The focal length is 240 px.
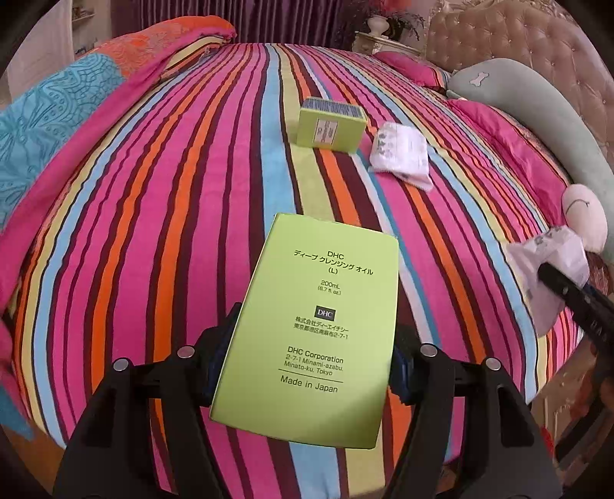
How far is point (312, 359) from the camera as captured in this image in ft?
0.226

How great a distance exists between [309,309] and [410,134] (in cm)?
30.1

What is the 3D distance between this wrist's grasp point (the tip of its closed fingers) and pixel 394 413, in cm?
11.1

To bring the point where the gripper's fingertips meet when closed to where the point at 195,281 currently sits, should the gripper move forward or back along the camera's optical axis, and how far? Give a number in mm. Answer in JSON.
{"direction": "forward", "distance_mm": 45}

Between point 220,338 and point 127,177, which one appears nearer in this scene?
point 220,338

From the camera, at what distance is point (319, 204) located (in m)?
0.238

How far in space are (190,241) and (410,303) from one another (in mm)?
202

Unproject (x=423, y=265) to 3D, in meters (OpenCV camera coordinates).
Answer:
(0.116, 0.016, 0.213)

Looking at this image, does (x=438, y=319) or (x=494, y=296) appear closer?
(x=438, y=319)

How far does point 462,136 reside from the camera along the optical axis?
1.491 feet

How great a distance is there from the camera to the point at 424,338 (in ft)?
0.564

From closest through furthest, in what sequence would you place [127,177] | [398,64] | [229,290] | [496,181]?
[229,290]
[127,177]
[496,181]
[398,64]

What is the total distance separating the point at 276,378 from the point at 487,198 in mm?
424

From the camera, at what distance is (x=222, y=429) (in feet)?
0.394

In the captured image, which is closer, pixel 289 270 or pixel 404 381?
pixel 404 381

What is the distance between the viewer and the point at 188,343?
0.148 metres

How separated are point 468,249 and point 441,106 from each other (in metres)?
0.652

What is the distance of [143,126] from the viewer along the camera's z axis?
299 millimetres

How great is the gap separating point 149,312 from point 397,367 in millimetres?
179

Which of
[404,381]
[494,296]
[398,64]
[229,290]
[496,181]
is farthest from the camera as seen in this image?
[398,64]

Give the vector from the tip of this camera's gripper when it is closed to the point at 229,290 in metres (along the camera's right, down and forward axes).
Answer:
(-0.059, -0.003, 0.045)

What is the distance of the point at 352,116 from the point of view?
10.10 inches

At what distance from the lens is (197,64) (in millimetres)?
551

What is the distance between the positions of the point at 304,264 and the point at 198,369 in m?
0.053

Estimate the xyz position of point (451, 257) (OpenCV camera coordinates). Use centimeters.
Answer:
(16.0, 0.8, 22.4)

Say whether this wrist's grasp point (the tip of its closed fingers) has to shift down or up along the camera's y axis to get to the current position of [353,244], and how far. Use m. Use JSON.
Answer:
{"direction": "up", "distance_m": 0.037}

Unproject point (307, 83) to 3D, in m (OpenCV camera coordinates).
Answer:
(0.002, -0.391, 0.456)
